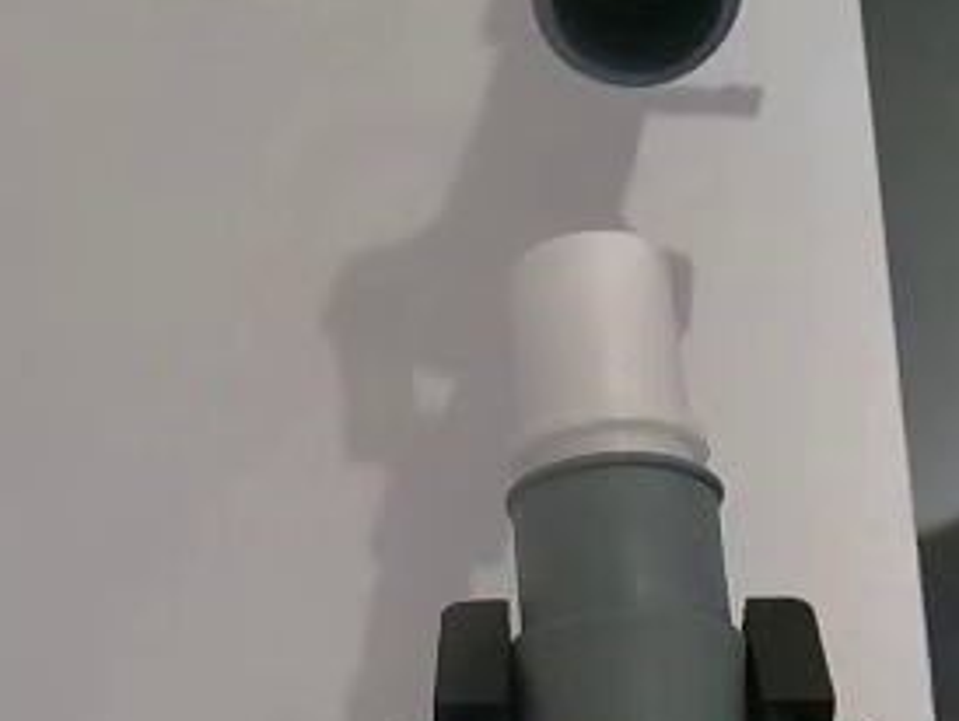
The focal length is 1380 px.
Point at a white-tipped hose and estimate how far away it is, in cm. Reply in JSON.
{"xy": [593, 295], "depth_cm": 19.0}
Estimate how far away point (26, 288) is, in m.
0.37
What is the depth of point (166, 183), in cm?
37.3
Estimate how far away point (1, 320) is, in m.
0.36
